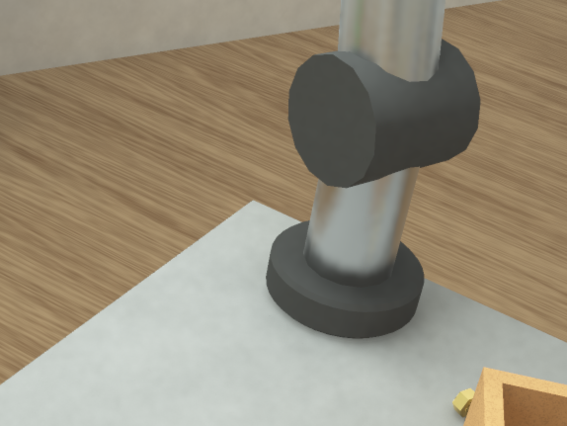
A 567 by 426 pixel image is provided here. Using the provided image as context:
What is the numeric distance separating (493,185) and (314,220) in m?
1.98

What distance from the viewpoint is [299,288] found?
0.85m

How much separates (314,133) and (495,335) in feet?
0.81

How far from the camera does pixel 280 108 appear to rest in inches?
116.16

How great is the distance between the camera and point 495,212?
2.65 m

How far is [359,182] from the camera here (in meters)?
0.79

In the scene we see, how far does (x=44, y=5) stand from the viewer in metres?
2.82

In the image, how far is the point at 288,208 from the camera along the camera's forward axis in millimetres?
2511

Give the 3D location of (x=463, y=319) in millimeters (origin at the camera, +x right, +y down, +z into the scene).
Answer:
(158, 93, 911)

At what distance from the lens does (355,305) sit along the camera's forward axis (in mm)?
845

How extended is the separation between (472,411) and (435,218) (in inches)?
75.81

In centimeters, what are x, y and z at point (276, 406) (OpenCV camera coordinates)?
(-0.6, 14.5, 78.1)

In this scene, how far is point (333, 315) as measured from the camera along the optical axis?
33.38 inches

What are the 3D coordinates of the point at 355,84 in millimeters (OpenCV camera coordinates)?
(52, -93, 758)

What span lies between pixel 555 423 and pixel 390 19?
304 millimetres

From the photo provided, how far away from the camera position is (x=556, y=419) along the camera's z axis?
2.180 ft
